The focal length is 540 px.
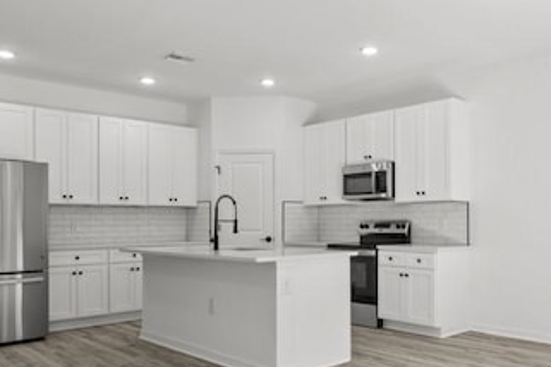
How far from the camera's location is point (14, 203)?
5657 mm

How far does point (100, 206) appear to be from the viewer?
7.09m

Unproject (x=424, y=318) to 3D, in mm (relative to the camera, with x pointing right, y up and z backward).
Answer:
(1523, -1373, -5254)

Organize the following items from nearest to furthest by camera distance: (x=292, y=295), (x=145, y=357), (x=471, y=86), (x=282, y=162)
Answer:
1. (x=292, y=295)
2. (x=145, y=357)
3. (x=471, y=86)
4. (x=282, y=162)

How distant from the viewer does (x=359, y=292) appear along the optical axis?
19.9 ft

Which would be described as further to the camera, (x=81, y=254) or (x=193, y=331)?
(x=81, y=254)

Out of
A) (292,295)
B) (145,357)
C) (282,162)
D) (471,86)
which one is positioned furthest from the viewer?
(282,162)

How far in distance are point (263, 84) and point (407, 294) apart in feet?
9.98

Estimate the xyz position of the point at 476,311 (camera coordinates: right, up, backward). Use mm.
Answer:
(2149, -1365, -5446)

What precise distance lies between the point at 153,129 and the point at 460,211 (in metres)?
3.96

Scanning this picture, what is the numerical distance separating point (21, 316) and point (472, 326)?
4.56m

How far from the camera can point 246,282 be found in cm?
425

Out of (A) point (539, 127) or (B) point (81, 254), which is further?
(B) point (81, 254)

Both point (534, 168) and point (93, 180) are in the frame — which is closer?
point (534, 168)

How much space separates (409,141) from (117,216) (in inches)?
149

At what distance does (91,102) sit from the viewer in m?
7.16

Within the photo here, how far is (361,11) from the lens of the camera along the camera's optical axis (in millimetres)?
4319

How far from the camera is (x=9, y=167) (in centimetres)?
564

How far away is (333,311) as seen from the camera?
169 inches

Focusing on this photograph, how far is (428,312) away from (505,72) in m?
2.59

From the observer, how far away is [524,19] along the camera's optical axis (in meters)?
4.30

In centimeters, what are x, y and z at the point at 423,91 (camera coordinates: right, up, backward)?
(174, 107, -626)

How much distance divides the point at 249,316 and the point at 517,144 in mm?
3181
